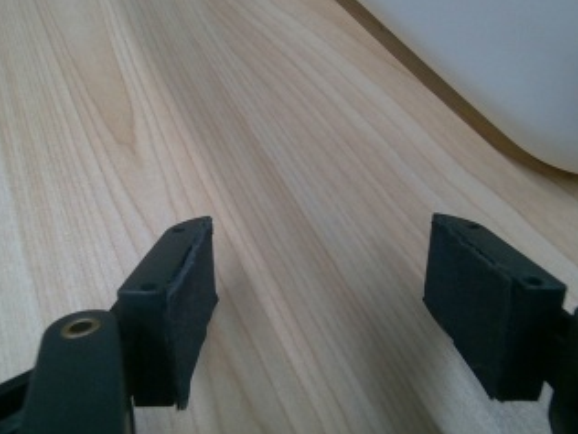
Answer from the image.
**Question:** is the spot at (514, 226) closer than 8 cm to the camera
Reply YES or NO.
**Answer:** NO

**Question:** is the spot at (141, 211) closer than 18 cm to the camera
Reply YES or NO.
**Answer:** YES

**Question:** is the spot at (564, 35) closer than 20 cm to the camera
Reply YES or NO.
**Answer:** YES

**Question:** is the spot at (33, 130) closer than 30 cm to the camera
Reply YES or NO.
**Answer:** YES

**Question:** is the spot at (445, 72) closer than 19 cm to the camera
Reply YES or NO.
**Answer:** YES

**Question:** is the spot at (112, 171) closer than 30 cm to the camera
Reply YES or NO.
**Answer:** YES

